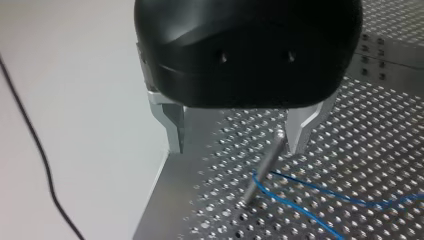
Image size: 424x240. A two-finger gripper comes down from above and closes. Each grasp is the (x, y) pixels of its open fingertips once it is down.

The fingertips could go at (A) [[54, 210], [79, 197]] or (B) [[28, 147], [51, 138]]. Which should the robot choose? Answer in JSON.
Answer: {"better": "B", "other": "slips"}

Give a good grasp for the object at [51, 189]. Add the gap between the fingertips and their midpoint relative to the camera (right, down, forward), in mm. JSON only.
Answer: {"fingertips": [[19, 132], [44, 123]], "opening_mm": 28, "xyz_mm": [-217, -1, 362]}

